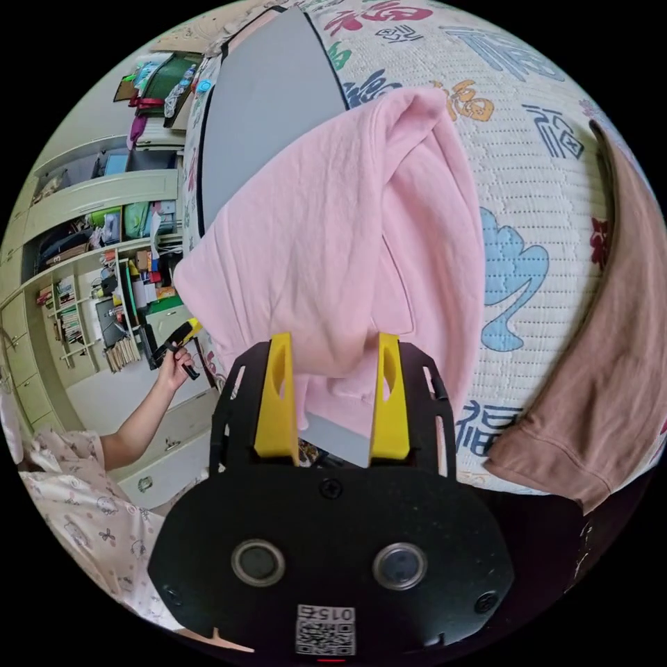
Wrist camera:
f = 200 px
### Order the spot at pixel (x=480, y=194) and the spot at pixel (x=169, y=284) by distance to the camera: which is closest?
the spot at pixel (x=480, y=194)

### What depth would a depth sensor at the camera report for the spot at pixel (x=481, y=210)?
0.149 m

### How far into the scene is the spot at pixel (x=476, y=213), counting from the camera?
0.152 m

